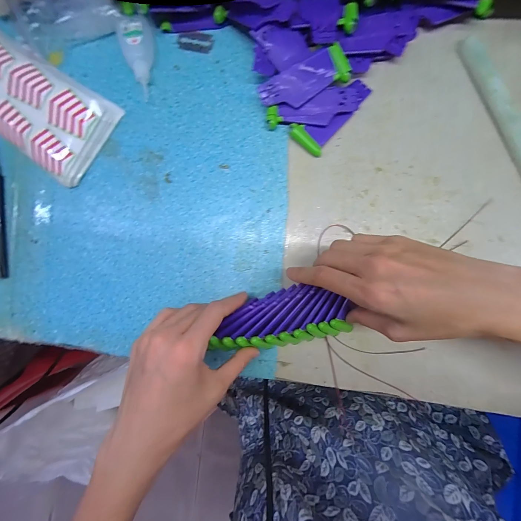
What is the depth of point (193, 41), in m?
0.288
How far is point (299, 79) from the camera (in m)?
0.263
